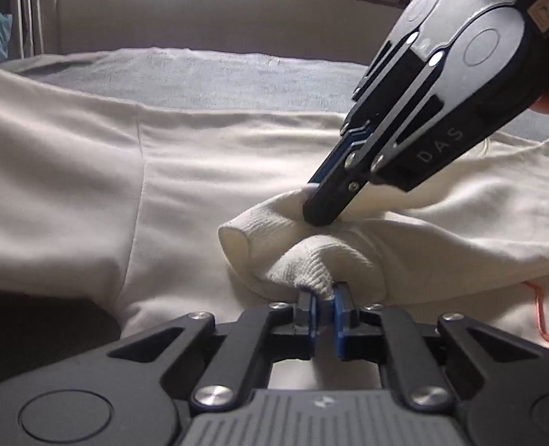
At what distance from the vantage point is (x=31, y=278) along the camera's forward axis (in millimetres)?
125

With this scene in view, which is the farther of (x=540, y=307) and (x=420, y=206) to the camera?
(x=420, y=206)

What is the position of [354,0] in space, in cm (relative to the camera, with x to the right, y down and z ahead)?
(27.2, -81.3, 113.6)

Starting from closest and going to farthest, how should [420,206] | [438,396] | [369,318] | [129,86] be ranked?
[438,396], [369,318], [420,206], [129,86]

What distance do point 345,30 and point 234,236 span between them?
1.279 m

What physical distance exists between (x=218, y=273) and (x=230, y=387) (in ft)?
0.376

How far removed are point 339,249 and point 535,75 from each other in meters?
0.109

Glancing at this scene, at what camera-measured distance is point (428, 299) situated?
0.170m

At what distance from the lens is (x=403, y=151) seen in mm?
140

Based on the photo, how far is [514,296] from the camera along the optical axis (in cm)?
17.9

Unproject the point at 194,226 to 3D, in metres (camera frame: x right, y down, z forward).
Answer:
(-0.044, 0.002, 0.195)

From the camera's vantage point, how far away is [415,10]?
0.545 feet

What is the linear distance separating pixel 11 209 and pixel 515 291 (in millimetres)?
275

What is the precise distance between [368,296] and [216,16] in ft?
4.251

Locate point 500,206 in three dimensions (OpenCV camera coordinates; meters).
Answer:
(0.186, -0.012, 0.262)

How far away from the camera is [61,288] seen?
0.445 ft

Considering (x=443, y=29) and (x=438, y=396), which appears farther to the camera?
(x=443, y=29)

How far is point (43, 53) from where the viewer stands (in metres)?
1.050

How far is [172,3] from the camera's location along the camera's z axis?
112.9 centimetres

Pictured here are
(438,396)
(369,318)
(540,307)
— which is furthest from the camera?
(540,307)

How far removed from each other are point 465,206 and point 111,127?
0.268 m

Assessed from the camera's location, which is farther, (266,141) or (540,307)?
(266,141)

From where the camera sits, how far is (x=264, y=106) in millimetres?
392
